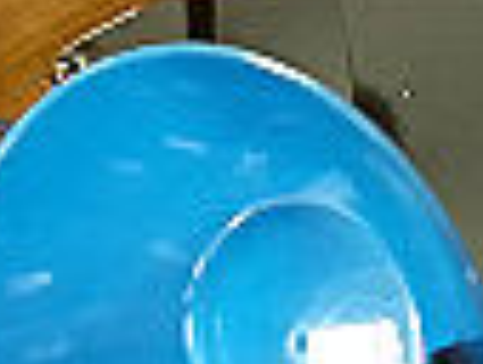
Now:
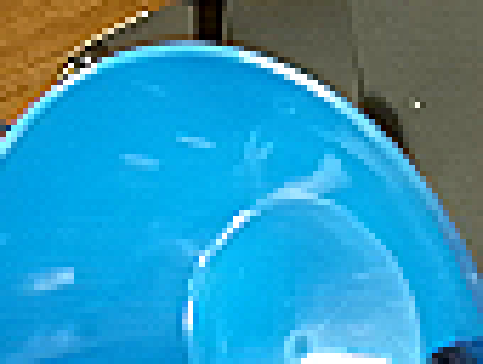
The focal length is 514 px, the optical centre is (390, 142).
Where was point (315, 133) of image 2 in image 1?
moved
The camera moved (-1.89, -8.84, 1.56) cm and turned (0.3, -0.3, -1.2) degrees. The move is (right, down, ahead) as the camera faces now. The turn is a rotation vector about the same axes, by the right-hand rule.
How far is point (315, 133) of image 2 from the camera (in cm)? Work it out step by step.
In image 1: it moved, so can't triangulate
Estimated depth ≈ 15.1 cm
